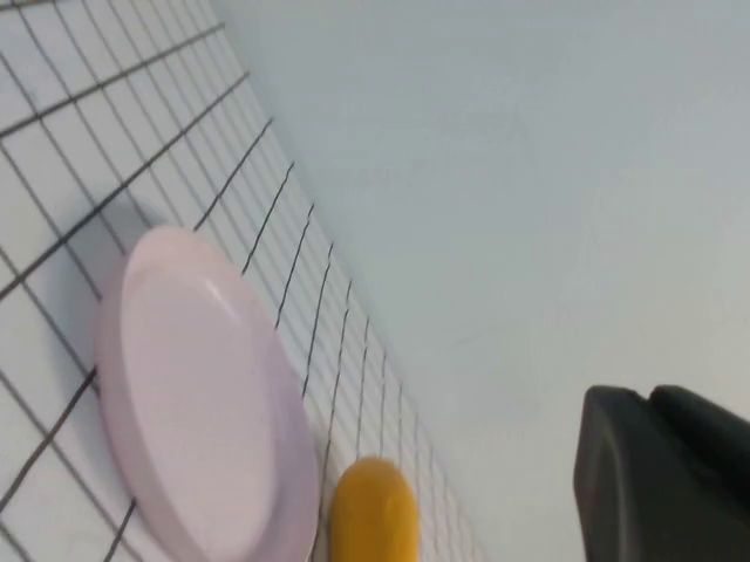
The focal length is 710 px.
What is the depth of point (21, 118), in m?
0.31
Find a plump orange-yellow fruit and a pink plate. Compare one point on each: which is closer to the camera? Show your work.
Plump orange-yellow fruit: at (373, 523), depth ≈ 43.9 cm
Pink plate: at (206, 422), depth ≈ 35.6 cm
Compare the depths: 35.6 < 43.9
Closer to the camera: pink plate
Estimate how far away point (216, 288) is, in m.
0.41
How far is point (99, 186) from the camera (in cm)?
35.0
